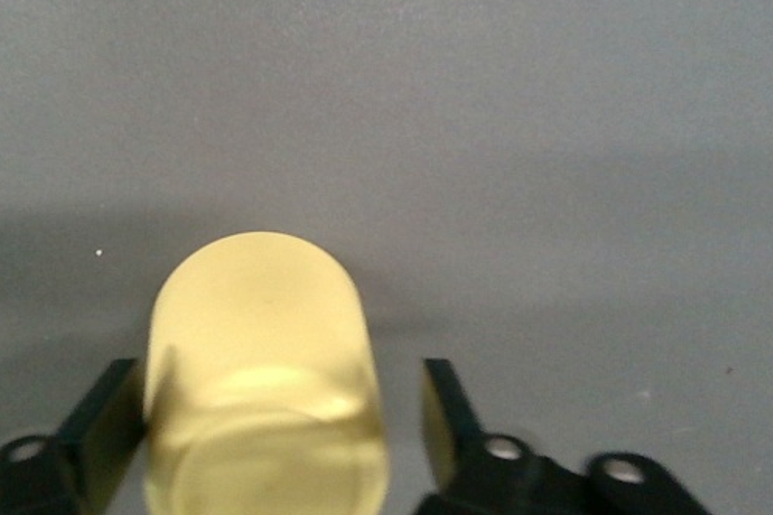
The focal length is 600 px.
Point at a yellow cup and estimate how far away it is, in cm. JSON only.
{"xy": [262, 400], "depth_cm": 13.4}
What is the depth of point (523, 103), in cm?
21.5
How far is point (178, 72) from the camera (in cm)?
19.8
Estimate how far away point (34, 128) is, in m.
0.195
